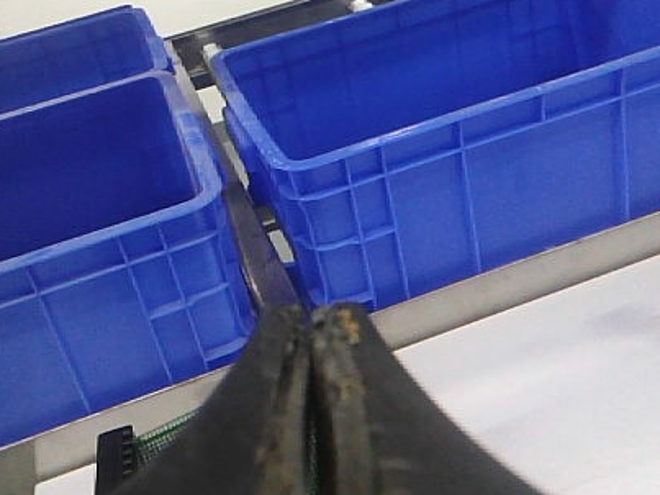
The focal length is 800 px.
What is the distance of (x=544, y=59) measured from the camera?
940 millimetres

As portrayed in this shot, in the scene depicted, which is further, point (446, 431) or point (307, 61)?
point (307, 61)

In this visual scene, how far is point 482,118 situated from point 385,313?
17.4 centimetres

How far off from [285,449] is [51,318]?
0.529 meters

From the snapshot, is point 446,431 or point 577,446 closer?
point 446,431

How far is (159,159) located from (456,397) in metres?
0.428

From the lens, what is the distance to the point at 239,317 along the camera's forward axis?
0.636m

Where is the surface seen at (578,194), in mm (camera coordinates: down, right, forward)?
(-45, 206, 673)

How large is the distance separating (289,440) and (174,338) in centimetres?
54.5

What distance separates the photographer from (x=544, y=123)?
2.051ft

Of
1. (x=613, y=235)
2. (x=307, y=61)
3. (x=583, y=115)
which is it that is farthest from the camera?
(x=307, y=61)

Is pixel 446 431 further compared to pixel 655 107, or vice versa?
pixel 655 107

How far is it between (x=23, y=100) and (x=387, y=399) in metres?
1.094

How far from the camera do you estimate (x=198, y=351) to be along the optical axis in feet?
2.073

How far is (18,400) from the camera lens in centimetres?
60.3

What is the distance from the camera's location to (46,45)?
3.477ft

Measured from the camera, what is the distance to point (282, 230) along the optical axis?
0.770 metres

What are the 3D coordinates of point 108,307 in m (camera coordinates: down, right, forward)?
(0.043, -0.161, 0.587)

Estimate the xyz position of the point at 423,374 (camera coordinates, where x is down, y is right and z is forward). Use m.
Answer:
(0.096, 0.071, 0.628)

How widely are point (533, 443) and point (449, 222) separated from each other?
0.610 ft

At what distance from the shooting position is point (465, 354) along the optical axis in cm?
63.8

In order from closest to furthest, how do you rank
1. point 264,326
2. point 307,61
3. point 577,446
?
point 264,326, point 577,446, point 307,61

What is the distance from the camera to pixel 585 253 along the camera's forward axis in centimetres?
68.9
